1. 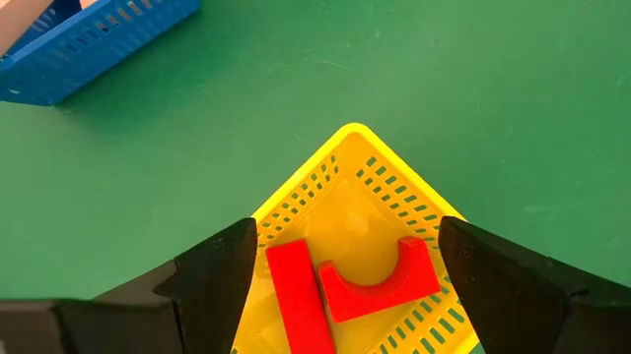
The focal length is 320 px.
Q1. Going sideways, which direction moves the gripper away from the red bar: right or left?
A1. Right.

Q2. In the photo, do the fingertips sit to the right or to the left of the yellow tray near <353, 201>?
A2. Left.

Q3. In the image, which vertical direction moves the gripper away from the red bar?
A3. Up.

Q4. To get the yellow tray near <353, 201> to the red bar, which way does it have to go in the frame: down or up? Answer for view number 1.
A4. Down.

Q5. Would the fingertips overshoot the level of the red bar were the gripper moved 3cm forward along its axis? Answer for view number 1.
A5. Nope.

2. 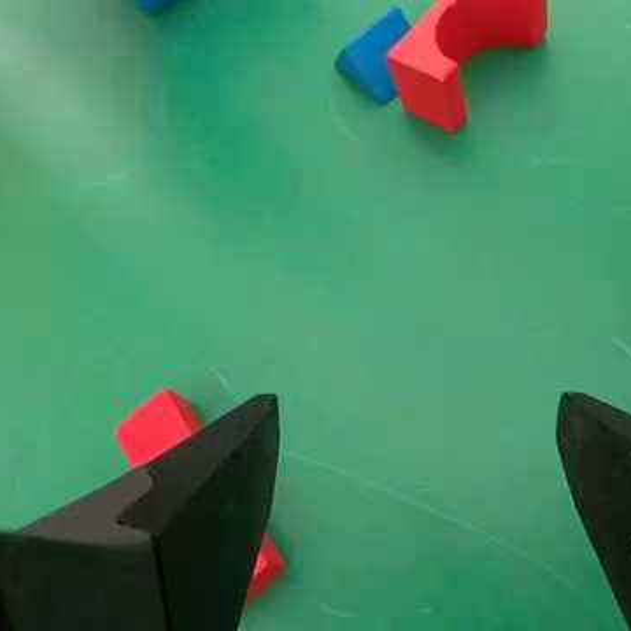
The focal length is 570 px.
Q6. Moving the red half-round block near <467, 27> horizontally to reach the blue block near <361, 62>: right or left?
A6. Left.

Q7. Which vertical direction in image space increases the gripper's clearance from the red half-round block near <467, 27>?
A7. Down.

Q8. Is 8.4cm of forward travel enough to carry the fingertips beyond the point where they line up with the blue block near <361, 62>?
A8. Nope.

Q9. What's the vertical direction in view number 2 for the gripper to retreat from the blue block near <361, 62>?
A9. Down.

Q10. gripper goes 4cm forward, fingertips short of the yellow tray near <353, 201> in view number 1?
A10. Yep.

